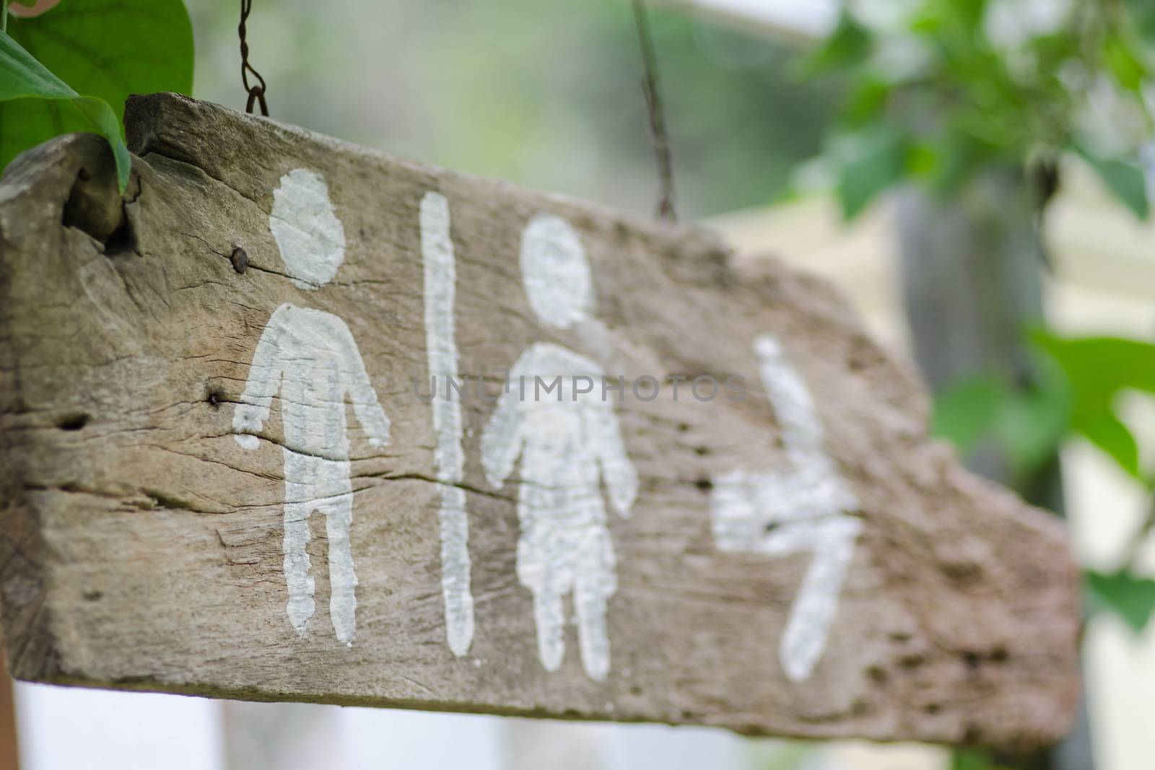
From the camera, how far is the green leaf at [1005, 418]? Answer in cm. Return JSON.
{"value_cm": 85.2}

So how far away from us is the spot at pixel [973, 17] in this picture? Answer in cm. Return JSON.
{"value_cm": 84.3}

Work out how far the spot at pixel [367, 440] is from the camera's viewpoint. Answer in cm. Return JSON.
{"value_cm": 53.3}

